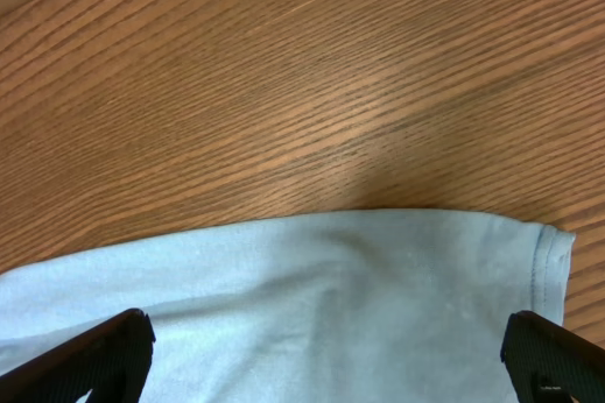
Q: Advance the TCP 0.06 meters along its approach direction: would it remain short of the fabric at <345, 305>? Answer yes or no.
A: Yes
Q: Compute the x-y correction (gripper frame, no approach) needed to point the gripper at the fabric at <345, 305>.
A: It's 0.4 inches right and 3.3 inches down.
